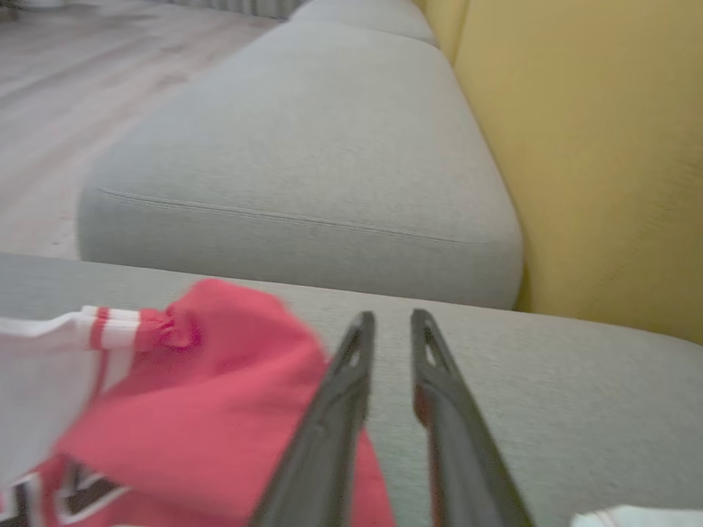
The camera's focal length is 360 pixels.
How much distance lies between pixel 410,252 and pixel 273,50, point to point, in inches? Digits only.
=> 25.4
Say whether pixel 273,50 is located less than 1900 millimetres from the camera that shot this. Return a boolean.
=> True
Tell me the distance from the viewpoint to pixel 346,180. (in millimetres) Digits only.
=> 444
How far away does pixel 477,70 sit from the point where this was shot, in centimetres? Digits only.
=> 91.2
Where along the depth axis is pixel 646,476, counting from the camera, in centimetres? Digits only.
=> 17.7
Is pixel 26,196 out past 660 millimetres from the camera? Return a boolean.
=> True
